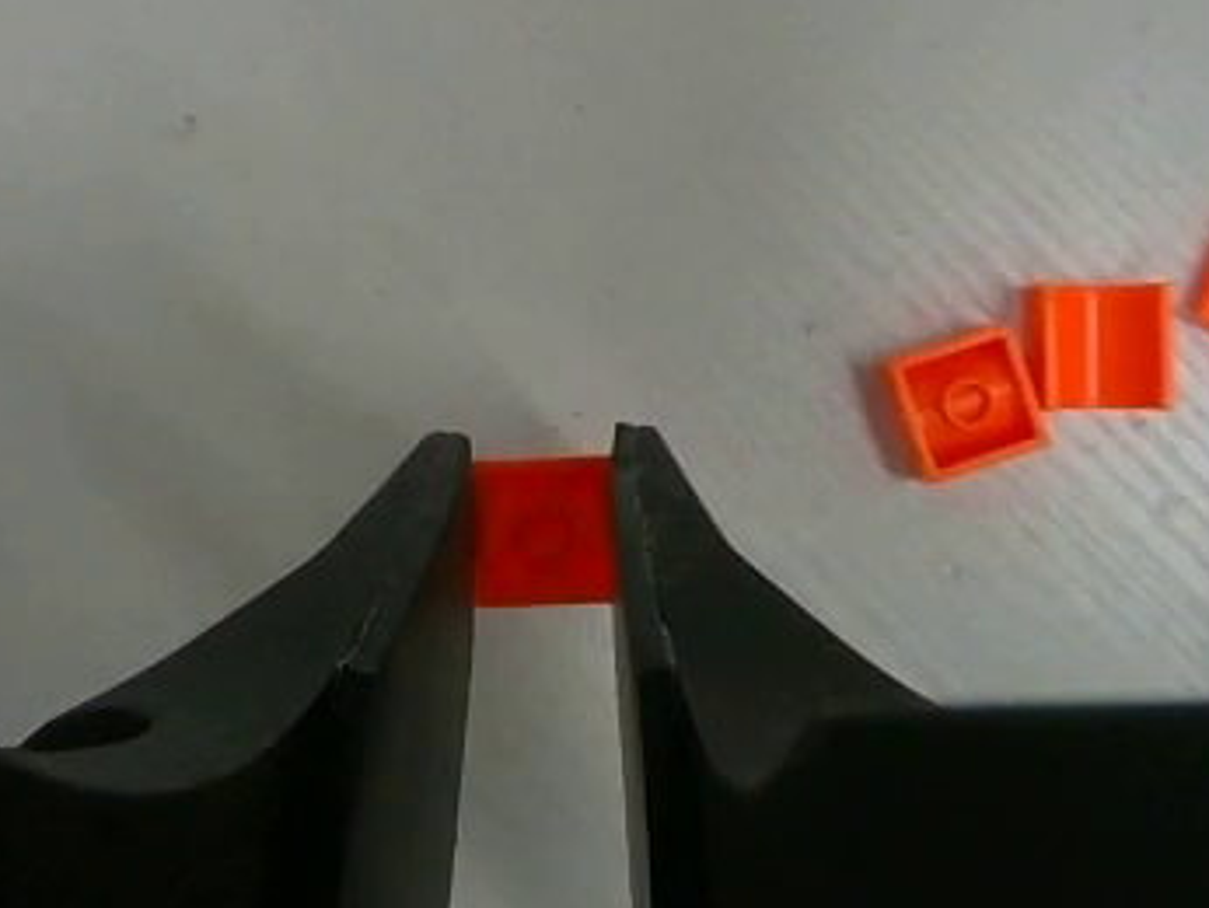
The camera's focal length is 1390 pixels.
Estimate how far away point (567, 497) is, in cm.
14.8
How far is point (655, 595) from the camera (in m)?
0.096
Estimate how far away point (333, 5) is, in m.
0.181
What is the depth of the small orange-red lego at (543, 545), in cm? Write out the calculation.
Actual size: about 1.6 cm
Opposite edges: (543, 459), (543, 605)
Size in the image = 605 - 459 = 146 px
Distance from the camera = focal length * actual size / size in the image = 1390 * 1.6 / 146 = 15.2 cm
